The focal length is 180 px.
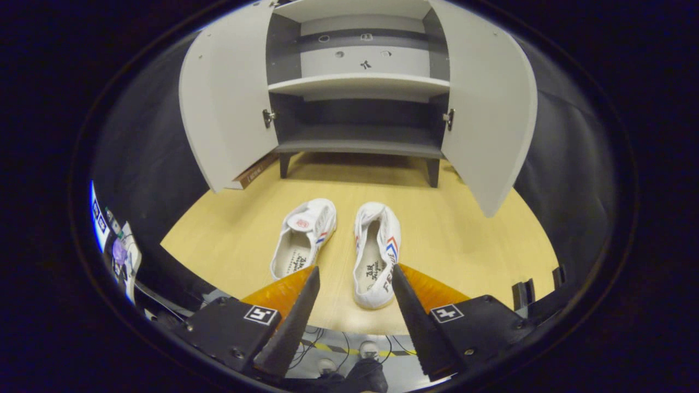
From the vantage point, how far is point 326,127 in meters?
0.584

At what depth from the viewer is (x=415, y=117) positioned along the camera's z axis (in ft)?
1.857

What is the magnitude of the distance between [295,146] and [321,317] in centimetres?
44.8

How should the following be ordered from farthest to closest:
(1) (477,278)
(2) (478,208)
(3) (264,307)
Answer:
(2) (478,208)
(1) (477,278)
(3) (264,307)

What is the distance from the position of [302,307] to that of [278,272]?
181 millimetres

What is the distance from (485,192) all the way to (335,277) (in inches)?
11.54

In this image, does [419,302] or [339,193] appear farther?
[339,193]

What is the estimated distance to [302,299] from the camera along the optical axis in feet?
0.299

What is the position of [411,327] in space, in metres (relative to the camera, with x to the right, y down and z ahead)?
(0.037, 0.089, 0.076)

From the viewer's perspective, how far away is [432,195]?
44.3 centimetres

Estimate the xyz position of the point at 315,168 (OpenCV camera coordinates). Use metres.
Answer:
(-0.125, -0.126, 0.578)

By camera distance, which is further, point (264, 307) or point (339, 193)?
point (339, 193)

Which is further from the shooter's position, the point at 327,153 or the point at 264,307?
the point at 327,153

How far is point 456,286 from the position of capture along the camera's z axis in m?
0.235

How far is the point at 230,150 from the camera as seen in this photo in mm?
280

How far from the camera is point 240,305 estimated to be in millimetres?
65

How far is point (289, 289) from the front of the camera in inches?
3.99

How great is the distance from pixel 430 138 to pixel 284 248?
0.512m

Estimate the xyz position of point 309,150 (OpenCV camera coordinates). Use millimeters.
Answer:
(-112, -149, 432)

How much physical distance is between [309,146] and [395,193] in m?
0.269

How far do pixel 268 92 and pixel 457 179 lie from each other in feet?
2.111

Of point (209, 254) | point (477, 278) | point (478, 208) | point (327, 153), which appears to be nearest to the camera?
point (477, 278)

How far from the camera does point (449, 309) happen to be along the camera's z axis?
6.3cm
